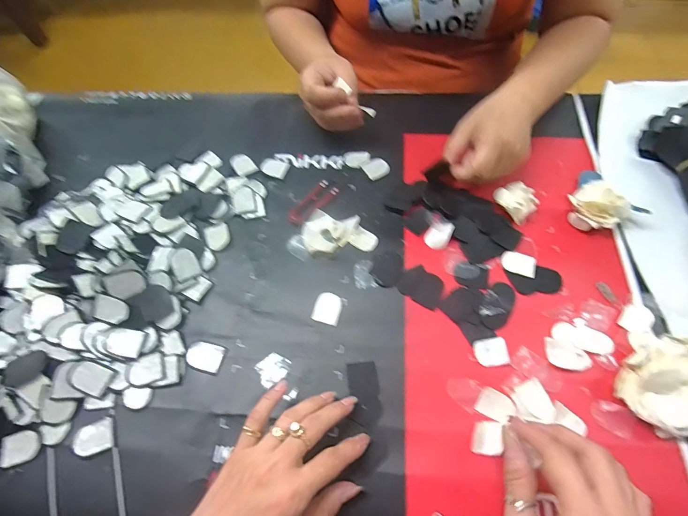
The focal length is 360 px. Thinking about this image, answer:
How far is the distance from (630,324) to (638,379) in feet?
0.200

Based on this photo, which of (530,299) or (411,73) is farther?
(411,73)

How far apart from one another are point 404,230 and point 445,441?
8.10 inches

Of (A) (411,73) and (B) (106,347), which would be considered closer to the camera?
(B) (106,347)

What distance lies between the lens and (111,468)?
300mm

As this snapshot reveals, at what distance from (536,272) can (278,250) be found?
10.50 inches

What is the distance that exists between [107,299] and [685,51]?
2290mm

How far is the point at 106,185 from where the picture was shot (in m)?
0.418

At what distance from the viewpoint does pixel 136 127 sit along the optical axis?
0.470 metres

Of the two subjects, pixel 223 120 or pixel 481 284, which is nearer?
pixel 481 284

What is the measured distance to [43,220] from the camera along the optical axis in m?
0.365

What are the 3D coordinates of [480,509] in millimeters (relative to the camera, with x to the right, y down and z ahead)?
(105, 195, 280)

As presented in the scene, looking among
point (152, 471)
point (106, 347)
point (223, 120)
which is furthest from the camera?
point (223, 120)

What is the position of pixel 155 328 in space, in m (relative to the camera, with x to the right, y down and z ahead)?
(-0.180, 0.067, 0.347)

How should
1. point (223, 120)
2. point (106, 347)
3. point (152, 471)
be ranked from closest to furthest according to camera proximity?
point (152, 471) → point (106, 347) → point (223, 120)

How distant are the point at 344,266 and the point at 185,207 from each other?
190mm

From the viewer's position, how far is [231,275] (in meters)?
0.380

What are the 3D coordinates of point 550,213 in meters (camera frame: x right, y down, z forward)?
(0.228, -0.049, 0.401)

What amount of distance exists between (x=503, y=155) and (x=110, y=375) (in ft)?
1.400

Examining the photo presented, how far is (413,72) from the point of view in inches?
20.06

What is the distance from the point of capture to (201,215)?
0.401 m

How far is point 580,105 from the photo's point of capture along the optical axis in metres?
0.462

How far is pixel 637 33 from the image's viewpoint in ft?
5.620
